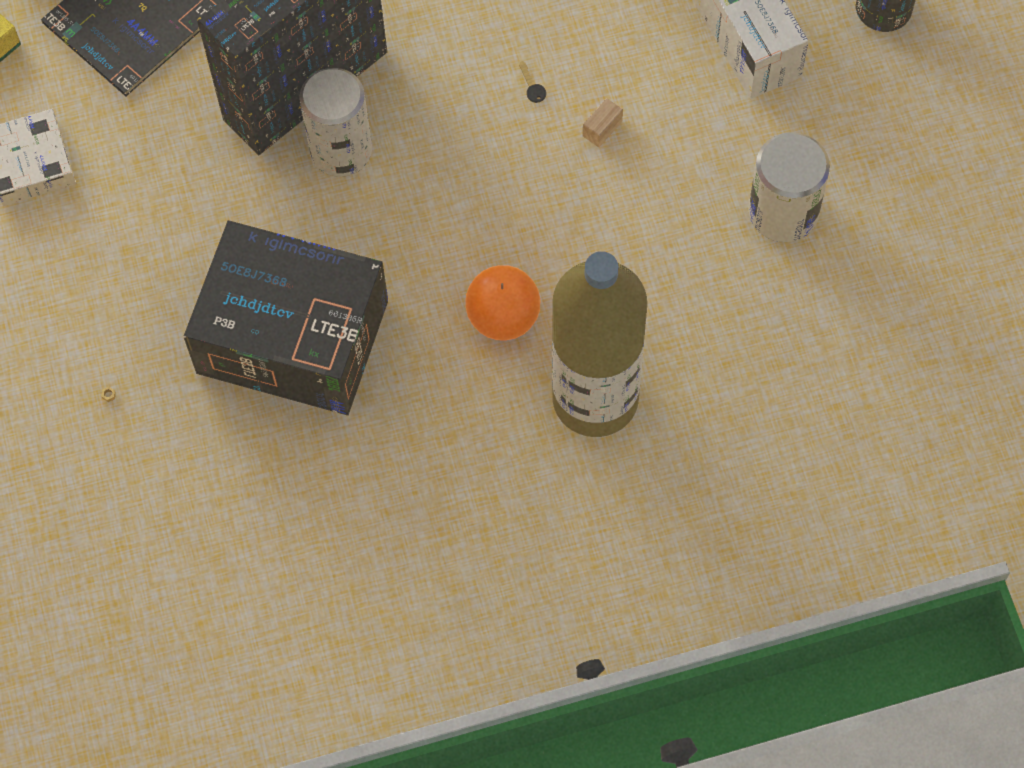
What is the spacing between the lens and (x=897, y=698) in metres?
2.311

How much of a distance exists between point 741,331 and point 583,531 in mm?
271

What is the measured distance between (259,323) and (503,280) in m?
0.248

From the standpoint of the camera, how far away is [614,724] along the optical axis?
2.306 meters

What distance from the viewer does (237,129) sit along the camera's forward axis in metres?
2.554

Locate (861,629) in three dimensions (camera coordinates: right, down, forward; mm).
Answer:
(326, 229, 2254)

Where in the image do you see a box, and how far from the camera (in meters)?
[283, 56], 2.439 meters

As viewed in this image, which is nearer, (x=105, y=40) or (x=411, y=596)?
(x=411, y=596)

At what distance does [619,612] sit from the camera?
2362mm

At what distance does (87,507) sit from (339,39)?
21.53 inches

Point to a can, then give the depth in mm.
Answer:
[336, 121], 2438 mm

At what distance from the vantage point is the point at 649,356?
2465 millimetres

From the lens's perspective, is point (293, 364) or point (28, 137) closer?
point (293, 364)

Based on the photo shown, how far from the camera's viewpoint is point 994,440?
242.5 centimetres

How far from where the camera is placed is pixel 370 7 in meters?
2.499

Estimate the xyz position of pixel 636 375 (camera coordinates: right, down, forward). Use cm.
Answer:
(12.1, -0.8, 233.6)

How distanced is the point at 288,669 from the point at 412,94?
644 mm

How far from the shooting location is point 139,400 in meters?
2.455
